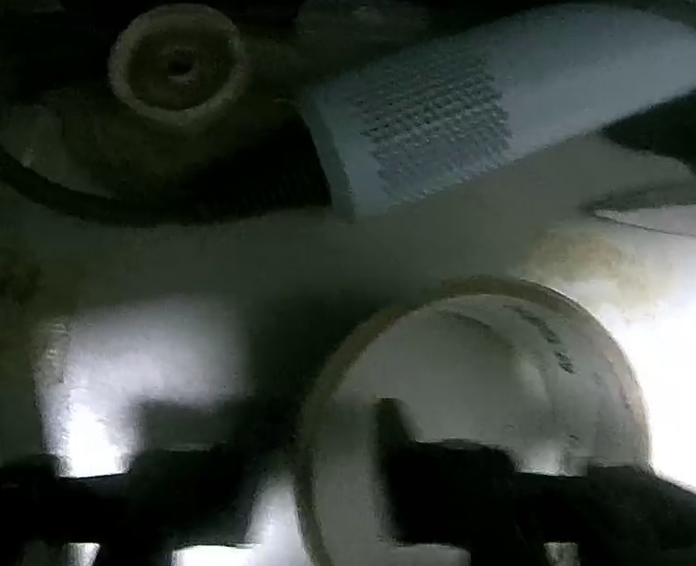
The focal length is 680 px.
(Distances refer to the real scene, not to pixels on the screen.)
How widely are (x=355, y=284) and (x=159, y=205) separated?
57 millimetres

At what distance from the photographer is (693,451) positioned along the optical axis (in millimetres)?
193

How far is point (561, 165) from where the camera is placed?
198 millimetres

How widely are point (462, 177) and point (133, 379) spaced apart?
0.334 feet

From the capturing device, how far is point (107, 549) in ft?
0.237

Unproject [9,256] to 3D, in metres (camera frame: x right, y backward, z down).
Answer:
(-0.094, -0.172, -0.007)

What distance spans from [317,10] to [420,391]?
0.349ft

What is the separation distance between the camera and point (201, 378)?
0.582 feet

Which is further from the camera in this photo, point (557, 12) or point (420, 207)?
point (420, 207)

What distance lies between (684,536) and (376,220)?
129 mm

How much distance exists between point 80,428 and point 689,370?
0.184 metres

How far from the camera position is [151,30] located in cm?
16.9

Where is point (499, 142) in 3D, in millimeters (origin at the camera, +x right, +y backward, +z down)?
(38, -164, -35)

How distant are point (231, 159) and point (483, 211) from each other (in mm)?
73

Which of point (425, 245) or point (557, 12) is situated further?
point (425, 245)

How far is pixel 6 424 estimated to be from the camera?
0.168 m

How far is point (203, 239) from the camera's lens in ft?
0.594

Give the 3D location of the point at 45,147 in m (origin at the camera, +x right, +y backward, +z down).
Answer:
(-0.083, -0.171, -0.037)

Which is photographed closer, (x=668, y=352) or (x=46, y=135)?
(x=46, y=135)

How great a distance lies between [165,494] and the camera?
88 mm

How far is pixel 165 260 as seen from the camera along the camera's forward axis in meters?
0.179
